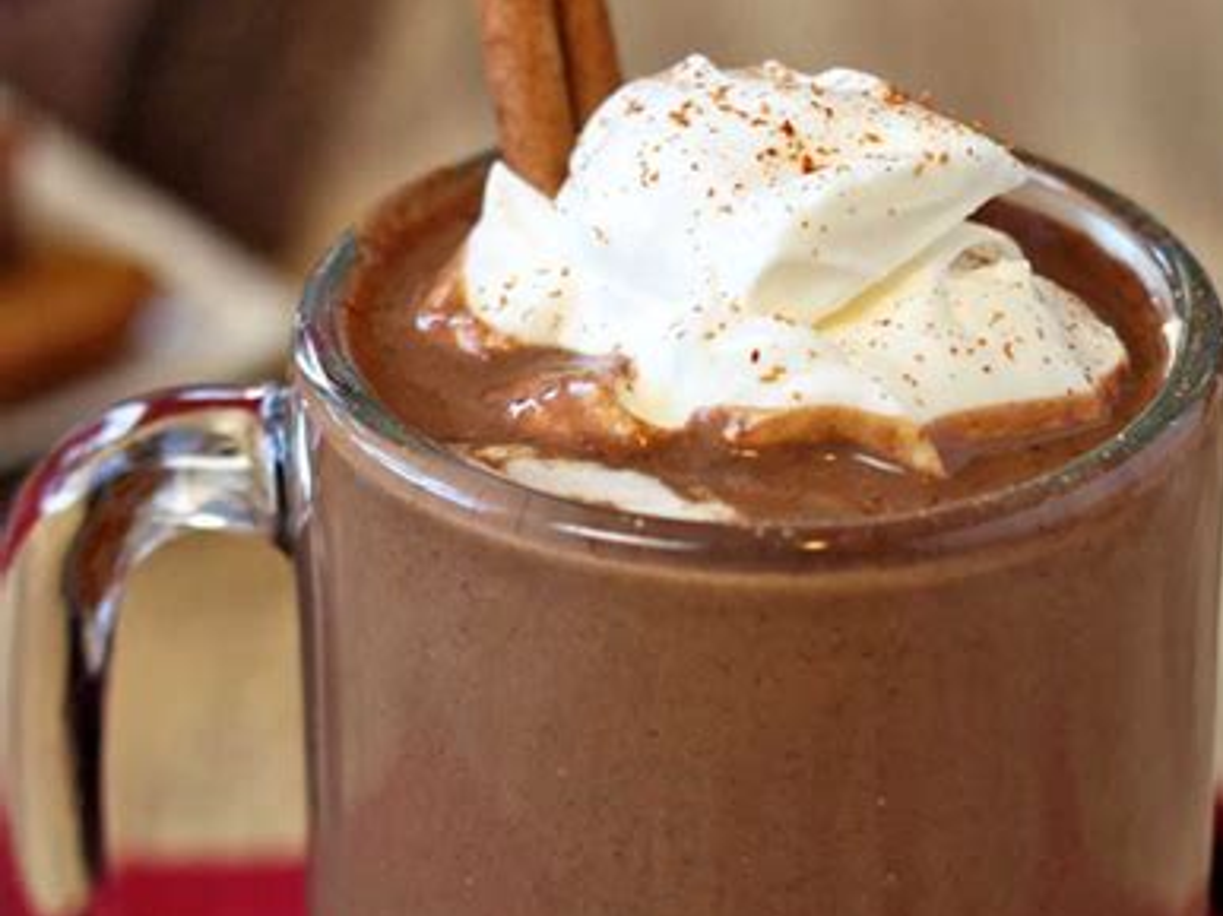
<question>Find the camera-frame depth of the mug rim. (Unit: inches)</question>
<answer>approx. 18 inches</answer>
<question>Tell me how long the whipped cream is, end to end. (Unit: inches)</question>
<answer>approx. 2 inches</answer>
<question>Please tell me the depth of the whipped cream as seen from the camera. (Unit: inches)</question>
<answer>approx. 19 inches</answer>
